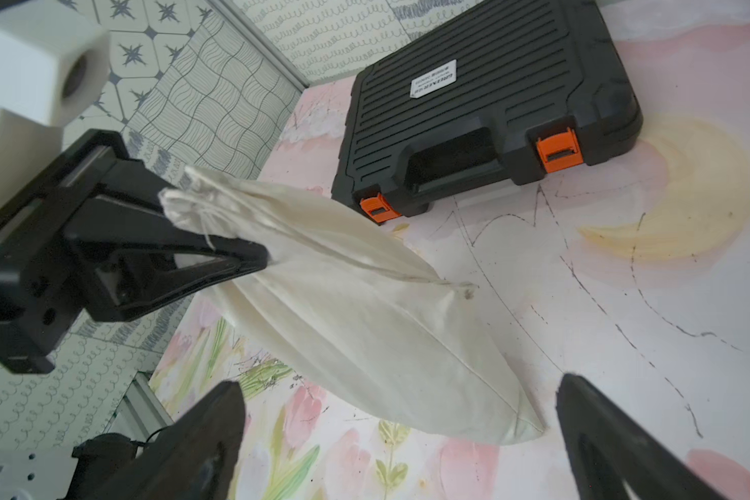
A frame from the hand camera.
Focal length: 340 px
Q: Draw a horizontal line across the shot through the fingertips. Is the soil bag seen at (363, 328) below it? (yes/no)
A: No.
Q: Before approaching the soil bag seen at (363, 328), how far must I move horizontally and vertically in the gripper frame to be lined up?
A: 2.1 centimeters left, then 6.2 centimeters down.
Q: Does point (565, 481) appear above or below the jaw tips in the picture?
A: Below.
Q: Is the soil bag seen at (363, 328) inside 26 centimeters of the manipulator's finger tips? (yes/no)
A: Yes.
